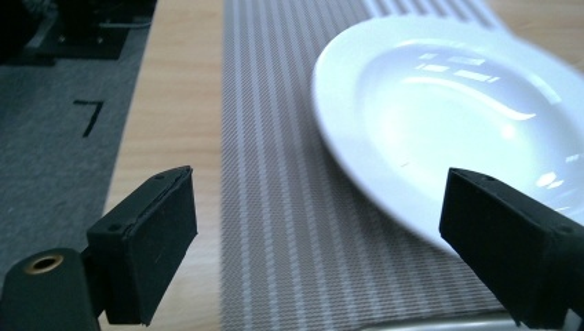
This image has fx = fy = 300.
The plate seen at (470, 104) is how far from the camera? I need it in millimetres. Format: JSON Answer: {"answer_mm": 233}
The surface at (565, 76) is how far from the camera? I need it in millimetres. Format: JSON Answer: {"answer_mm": 221}
How much distance separates the camera from the surface at (14, 166)? I need it in millimetres. Format: JSON Answer: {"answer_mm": 907}
Given the surface at (216, 33) and the surface at (174, 311), return the one closer to the camera. Format: JSON Answer: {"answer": "surface at (174, 311)"}
distance camera the surface at (506, 14)
I need it in millimetres. Format: JSON Answer: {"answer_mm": 344}
Is the surface at (310, 76) more remote from the camera than the surface at (81, 221)? Format: JSON Answer: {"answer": false}
